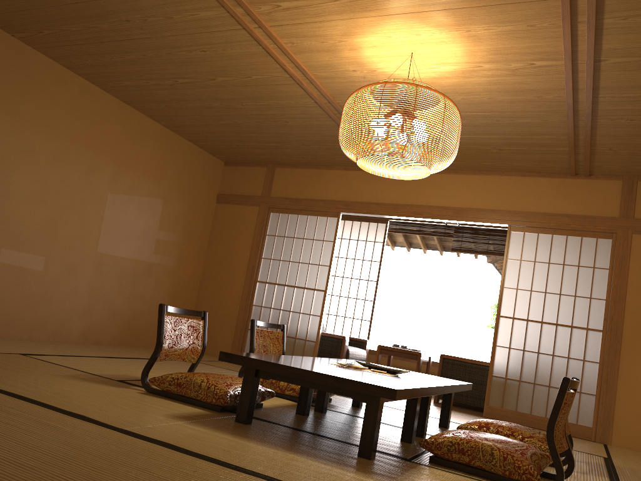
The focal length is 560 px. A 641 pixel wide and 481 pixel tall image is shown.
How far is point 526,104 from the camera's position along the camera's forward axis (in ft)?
13.9

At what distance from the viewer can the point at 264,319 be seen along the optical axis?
34.2ft

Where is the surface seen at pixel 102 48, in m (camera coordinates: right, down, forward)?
(-1.79, -1.67, 4.56)

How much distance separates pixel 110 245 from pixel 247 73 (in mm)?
2455

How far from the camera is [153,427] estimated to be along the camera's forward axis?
2.50m

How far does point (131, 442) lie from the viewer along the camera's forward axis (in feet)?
7.15

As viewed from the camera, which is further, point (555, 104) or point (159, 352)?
point (555, 104)

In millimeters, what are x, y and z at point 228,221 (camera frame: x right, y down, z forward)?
(-1187, -391, 7181)

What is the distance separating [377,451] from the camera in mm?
2864

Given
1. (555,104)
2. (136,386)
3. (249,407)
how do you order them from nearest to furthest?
(249,407) < (136,386) < (555,104)

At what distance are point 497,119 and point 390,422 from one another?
2.57 meters

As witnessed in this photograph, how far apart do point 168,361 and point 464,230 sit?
4357 millimetres

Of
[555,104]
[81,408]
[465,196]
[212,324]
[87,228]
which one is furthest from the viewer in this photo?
[212,324]

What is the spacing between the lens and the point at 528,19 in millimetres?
3178

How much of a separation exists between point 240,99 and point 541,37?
2.74 m

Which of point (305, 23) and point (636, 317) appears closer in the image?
point (305, 23)

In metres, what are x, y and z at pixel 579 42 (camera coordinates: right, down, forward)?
(1.55, -1.25, 3.31)

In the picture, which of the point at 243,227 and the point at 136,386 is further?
the point at 243,227

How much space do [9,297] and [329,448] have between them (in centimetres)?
353

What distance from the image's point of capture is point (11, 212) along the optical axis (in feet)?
15.7

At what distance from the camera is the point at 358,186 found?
650 cm

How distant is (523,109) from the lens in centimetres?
431

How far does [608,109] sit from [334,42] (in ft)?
6.80
